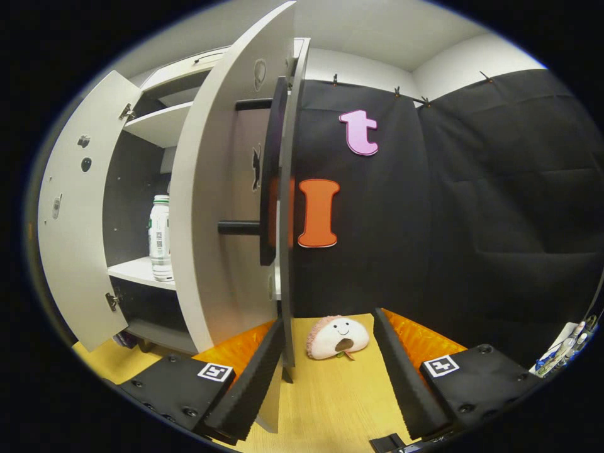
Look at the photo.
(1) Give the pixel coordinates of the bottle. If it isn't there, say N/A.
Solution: (160, 238)
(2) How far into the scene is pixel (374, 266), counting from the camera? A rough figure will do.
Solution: Roughly 84 cm
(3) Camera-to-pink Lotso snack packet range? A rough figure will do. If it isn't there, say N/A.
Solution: N/A
